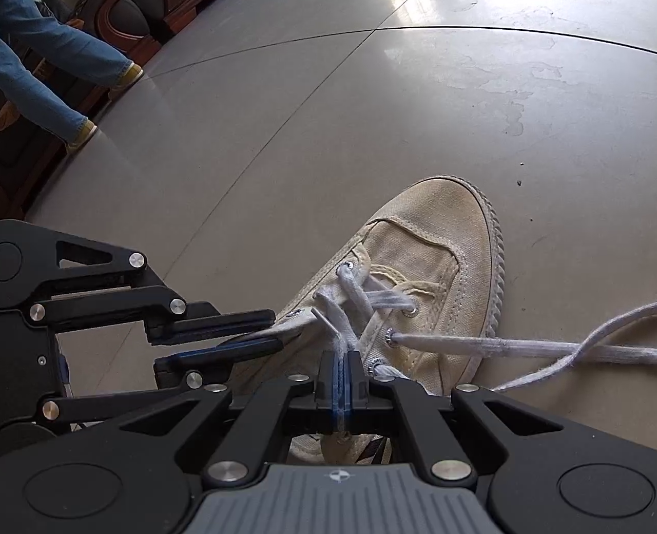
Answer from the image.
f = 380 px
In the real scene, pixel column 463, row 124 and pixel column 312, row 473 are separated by 29.8 cm, point to point.
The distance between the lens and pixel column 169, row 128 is 66.3 cm.
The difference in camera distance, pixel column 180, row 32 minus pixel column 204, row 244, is 101.0 cm.
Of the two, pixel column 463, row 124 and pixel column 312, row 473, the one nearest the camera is pixel column 312, row 473.
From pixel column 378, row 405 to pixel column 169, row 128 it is 71.8 cm.
